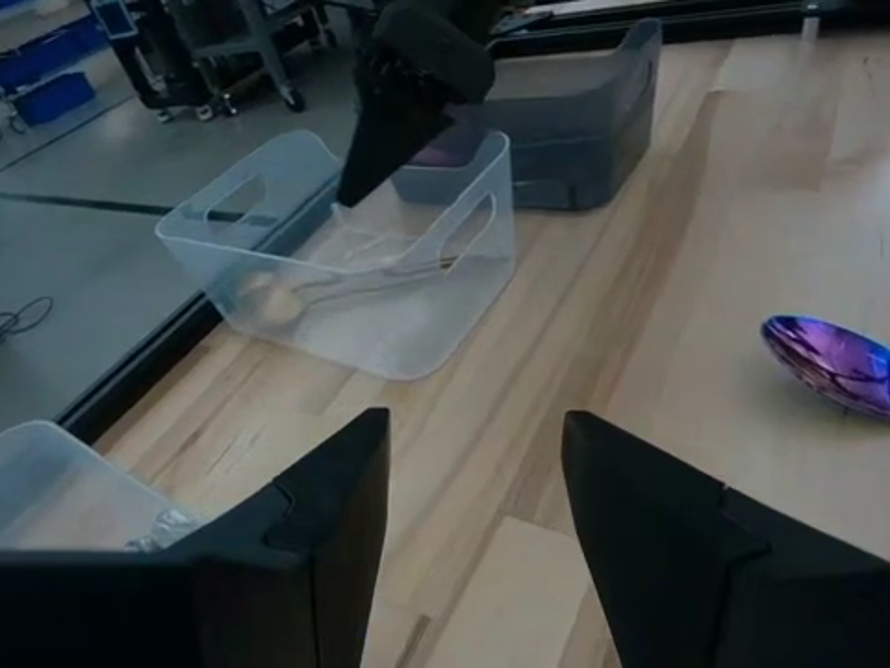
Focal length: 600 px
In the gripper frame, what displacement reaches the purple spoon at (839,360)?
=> Right by 15.2 centimeters, down by 3.4 centimeters, forward by 12.5 centimeters.
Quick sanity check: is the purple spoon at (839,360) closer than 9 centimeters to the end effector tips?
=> No.
